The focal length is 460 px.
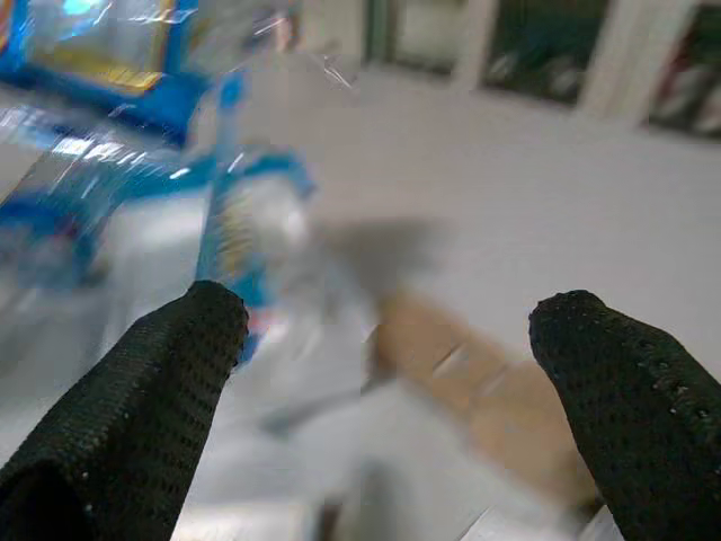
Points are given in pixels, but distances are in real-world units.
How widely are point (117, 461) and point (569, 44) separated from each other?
108.0 centimetres

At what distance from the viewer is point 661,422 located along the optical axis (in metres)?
0.063

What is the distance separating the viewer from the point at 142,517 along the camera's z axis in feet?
0.204

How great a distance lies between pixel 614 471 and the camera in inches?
2.89

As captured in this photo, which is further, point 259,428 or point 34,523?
point 259,428

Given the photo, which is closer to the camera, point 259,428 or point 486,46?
point 259,428

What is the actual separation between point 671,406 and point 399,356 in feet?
0.467

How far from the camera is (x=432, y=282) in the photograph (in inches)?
9.61

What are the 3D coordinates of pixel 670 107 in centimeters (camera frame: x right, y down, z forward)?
(60.9, -30.5, 86.8)

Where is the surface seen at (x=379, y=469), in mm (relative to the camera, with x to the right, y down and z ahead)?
(9, 70, 159)

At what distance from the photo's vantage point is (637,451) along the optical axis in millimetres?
68

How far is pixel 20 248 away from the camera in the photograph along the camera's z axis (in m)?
0.208

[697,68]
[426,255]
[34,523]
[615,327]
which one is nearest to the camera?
[34,523]

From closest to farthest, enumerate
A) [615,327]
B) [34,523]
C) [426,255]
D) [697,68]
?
[34,523]
[615,327]
[426,255]
[697,68]

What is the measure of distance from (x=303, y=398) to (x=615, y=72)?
0.982 metres

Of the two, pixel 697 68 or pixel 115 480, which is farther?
pixel 697 68

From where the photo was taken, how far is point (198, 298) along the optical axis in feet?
0.290

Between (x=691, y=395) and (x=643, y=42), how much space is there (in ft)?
3.350

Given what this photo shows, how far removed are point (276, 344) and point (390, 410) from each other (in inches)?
2.01

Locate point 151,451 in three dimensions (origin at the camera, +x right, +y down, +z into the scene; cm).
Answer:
(-2.8, 2.6, 6.4)

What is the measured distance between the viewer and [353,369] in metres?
0.189

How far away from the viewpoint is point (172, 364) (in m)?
0.070
